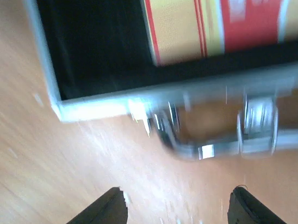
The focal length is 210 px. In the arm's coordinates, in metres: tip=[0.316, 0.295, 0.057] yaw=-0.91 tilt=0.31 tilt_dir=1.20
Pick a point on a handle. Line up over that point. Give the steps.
Handle: at (218, 141)
Going straight down, the gripper lands at: (188, 161)
Error right in the image ≈ 0.019 m
Error up in the image ≈ 0.016 m
Image right, in the arm's axes = (cos(yaw), sin(yaw)) = (cos(-0.91), sin(-0.91)) = (0.614, -0.790)
Image up, in the arm's axes = (-sin(yaw), cos(yaw)) = (0.790, 0.614)
Move = error right × image right + error up × image up = 0.019 × (0.614, -0.790) + 0.016 × (0.790, 0.614) = (0.024, -0.005) m
New position = tip + move = (0.316, 0.295) + (0.024, -0.005) = (0.340, 0.290) m
Length of the move = √(0.024² + (-0.005)²) = 0.025 m
Lined up before the move (within 0.02 m)? 0.025 ≥ 0.02, so no
